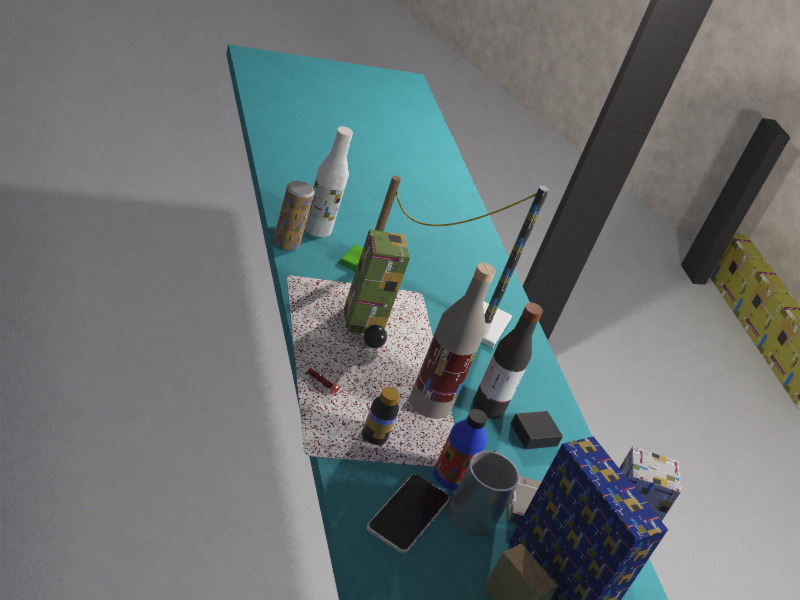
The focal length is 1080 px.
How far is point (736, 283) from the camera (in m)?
4.105
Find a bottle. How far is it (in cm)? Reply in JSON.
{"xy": [452, 349], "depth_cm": 174.5}
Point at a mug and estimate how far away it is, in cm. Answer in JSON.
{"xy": [480, 500], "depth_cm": 161.6}
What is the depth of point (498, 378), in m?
1.828
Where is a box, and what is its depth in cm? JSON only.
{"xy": [536, 430], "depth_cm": 185.0}
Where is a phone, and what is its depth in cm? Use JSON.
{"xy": [408, 513], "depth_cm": 164.9}
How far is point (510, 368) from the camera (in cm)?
180.9
